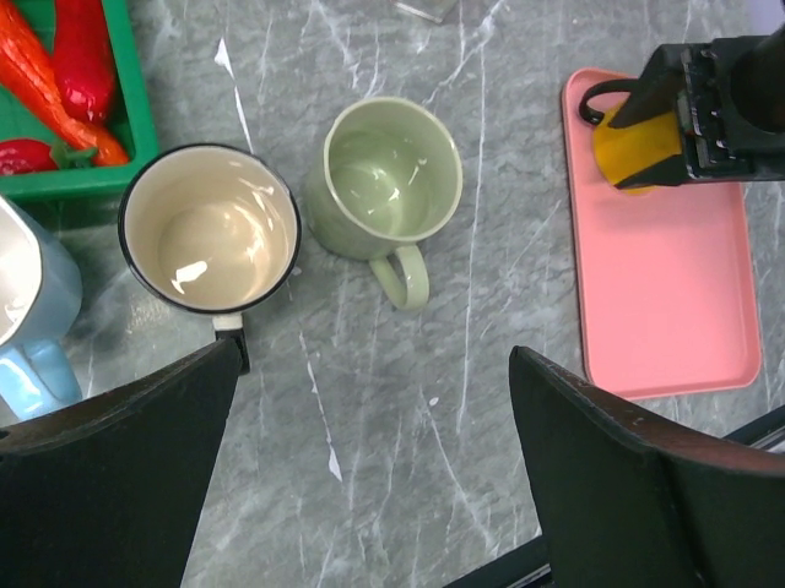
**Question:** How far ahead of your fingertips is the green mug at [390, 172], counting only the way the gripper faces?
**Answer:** 22.5 centimetres

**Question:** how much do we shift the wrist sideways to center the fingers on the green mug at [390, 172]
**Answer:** right 0.3 centimetres

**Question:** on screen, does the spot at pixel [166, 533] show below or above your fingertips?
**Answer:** below

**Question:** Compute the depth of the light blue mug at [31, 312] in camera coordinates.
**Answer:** 19.6 centimetres

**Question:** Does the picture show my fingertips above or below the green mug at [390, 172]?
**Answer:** below

